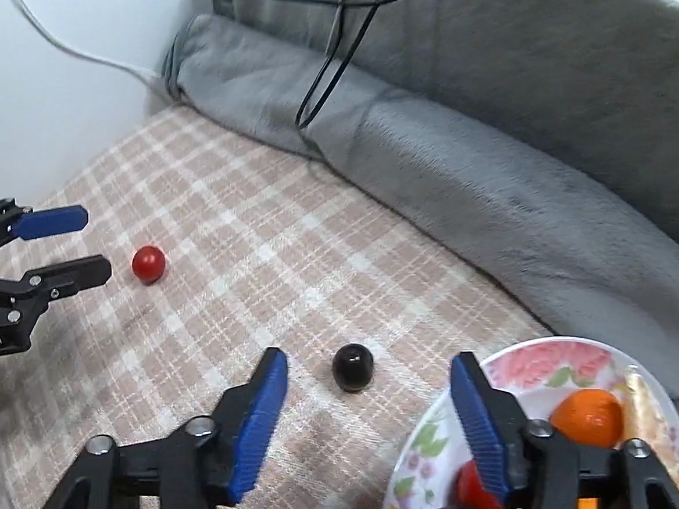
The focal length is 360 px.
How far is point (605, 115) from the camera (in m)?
0.151
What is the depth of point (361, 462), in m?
0.166
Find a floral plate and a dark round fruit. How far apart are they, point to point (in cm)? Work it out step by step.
Floral plate: pixel (531, 359), depth ≈ 16.4 cm
Dark round fruit: pixel (354, 366), depth ≈ 17.6 cm
Gap in the image plane ≈ 9.0 cm
Depth gap = 17.6 − 16.4 = 1.2 cm
Distance = √(gap in the image plane² + depth gap²) = √(9.0² + 1.2²) = 9.1 cm
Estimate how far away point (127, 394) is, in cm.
17.7
